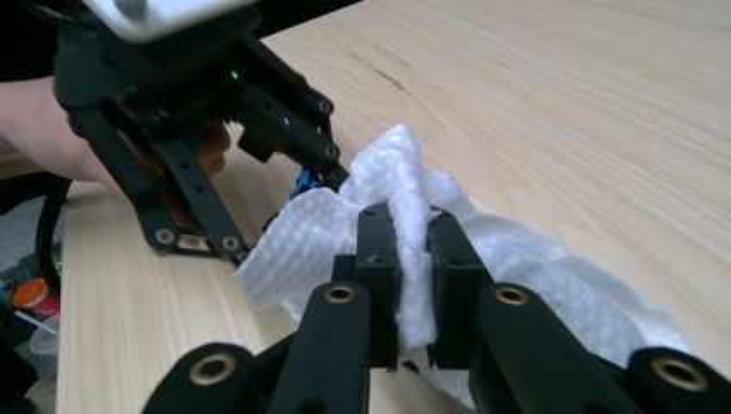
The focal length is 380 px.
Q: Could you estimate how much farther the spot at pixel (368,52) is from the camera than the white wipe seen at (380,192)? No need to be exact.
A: 10 in
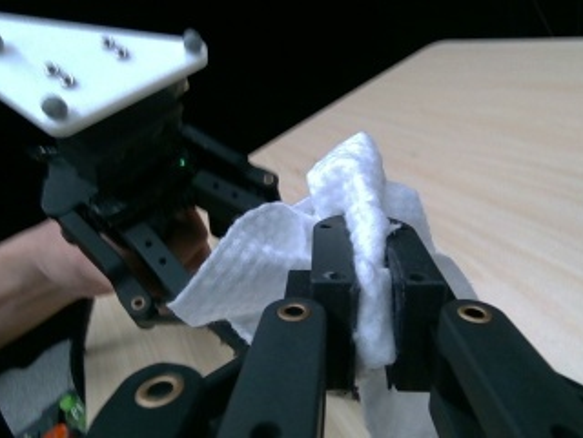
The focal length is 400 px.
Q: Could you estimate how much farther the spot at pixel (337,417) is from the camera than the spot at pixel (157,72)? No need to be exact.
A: 3 in
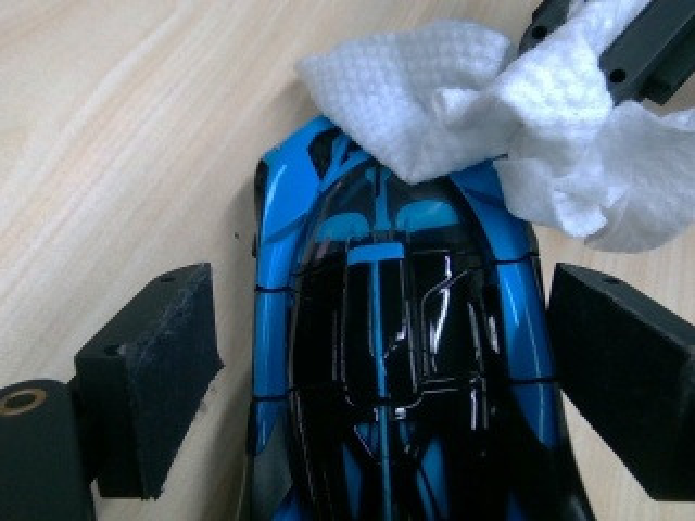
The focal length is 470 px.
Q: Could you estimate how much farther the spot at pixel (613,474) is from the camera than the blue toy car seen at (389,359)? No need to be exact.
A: 2 in
